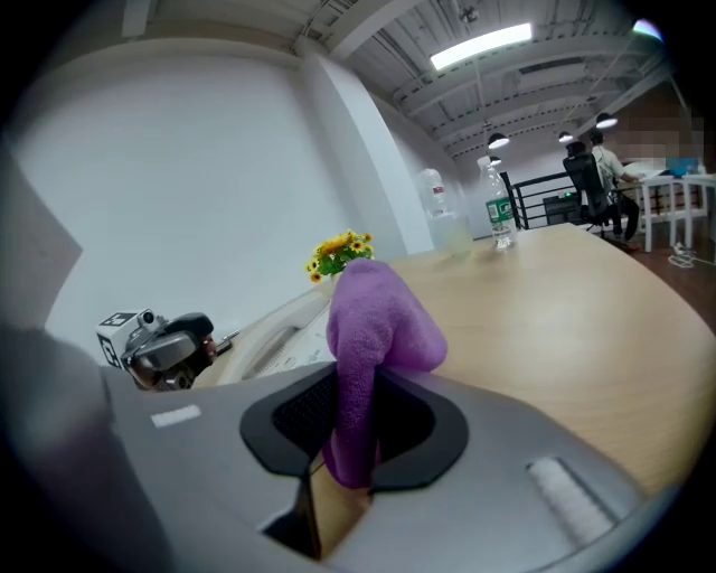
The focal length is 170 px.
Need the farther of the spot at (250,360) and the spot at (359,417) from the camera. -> the spot at (250,360)
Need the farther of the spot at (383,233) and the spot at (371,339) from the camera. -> the spot at (383,233)
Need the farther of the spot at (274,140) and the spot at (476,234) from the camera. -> the spot at (476,234)
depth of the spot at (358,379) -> 8.5 centimeters
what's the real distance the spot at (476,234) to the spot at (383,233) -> 408.2 centimeters
